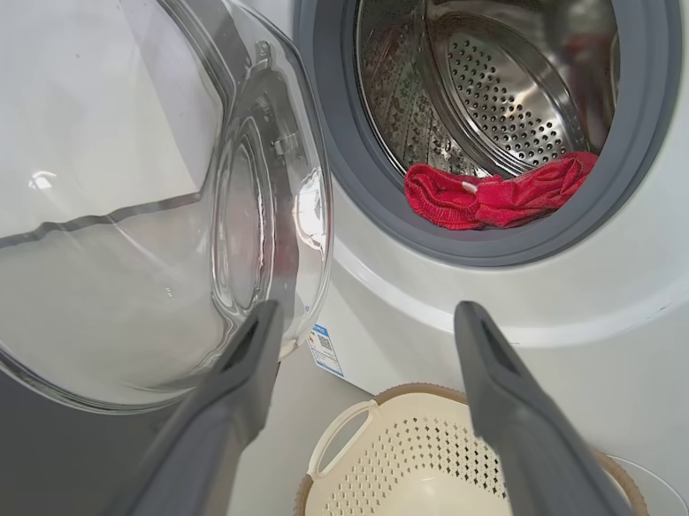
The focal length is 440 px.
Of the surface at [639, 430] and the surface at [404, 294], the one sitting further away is the surface at [404, 294].
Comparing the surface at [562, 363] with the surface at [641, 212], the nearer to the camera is the surface at [641, 212].
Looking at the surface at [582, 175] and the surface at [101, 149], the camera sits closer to the surface at [101, 149].
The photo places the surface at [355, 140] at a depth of 19 inches.
